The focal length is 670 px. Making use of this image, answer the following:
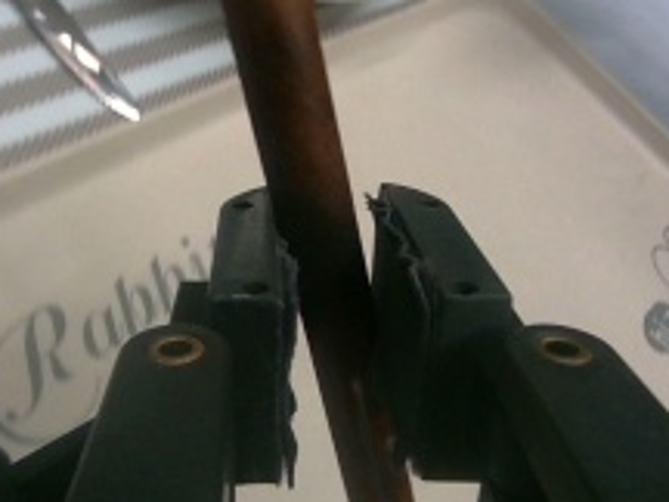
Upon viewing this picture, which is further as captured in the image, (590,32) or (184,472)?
(590,32)

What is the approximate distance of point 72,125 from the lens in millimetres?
213

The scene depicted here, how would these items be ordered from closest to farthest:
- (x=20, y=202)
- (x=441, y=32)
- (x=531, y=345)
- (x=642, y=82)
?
(x=531, y=345) < (x=20, y=202) < (x=441, y=32) < (x=642, y=82)

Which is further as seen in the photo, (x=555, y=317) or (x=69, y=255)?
(x=555, y=317)

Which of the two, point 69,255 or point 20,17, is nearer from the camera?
point 69,255

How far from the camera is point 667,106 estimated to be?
42.9 cm

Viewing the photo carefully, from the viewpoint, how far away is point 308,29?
8.1 cm

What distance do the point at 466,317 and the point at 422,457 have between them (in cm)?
1.9

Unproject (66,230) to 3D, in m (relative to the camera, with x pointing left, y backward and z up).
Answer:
(0.079, -0.190, 0.006)

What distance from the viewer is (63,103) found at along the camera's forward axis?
215 mm

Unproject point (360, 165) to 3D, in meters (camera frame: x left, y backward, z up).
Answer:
(-0.010, -0.265, 0.034)

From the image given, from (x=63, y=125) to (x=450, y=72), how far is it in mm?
192

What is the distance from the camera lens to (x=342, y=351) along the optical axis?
0.10 meters

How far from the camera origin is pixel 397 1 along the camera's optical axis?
1.138 feet

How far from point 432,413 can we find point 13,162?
165 millimetres

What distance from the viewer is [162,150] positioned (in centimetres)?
22.1

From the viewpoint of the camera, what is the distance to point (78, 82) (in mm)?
222

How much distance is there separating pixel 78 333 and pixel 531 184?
0.22 meters

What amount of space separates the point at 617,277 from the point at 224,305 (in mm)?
273

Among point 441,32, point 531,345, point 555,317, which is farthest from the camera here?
point 441,32

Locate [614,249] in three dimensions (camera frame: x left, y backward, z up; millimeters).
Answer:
(-127, -321, 1)

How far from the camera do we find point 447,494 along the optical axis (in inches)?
8.33

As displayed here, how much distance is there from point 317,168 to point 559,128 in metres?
0.29
